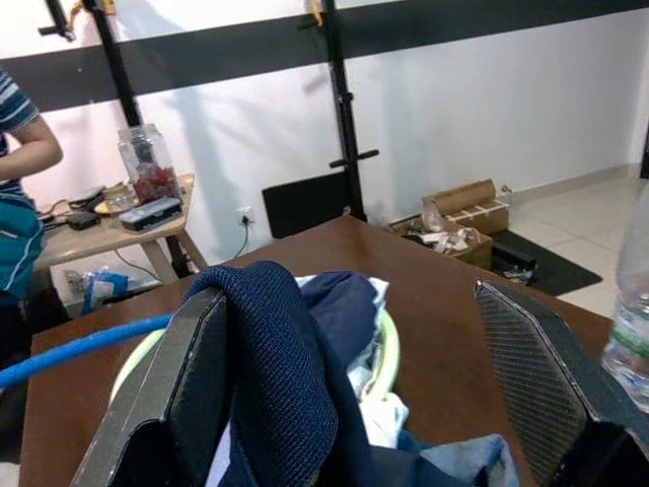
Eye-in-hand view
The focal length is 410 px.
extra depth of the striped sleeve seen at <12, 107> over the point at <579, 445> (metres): 0.94
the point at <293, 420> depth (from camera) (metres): 0.09
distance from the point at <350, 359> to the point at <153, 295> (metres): 0.53
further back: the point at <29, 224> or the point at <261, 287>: point at <29, 224>
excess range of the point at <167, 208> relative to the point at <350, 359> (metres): 0.73
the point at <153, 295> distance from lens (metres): 0.80
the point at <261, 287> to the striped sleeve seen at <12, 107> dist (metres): 1.23
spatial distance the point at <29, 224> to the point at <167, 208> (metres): 0.35
